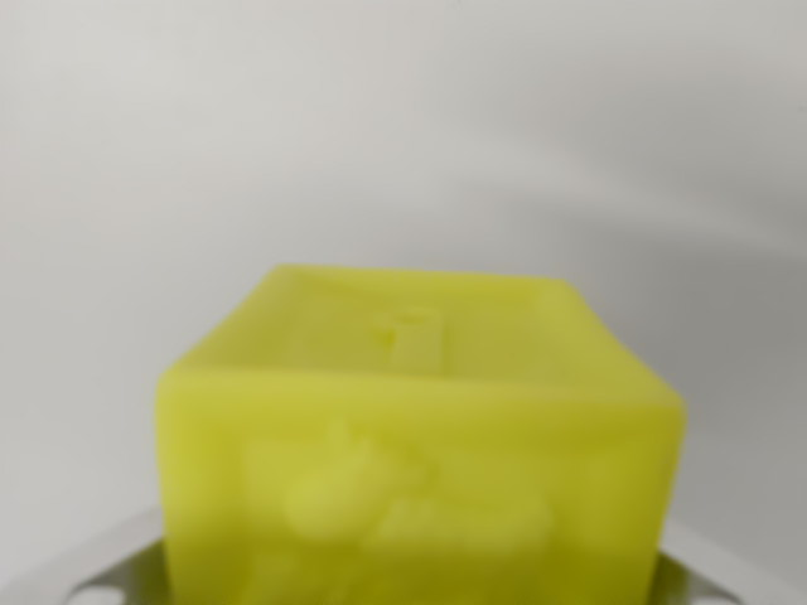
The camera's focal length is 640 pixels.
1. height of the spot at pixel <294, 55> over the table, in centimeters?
0.0
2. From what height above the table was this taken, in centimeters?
27.2
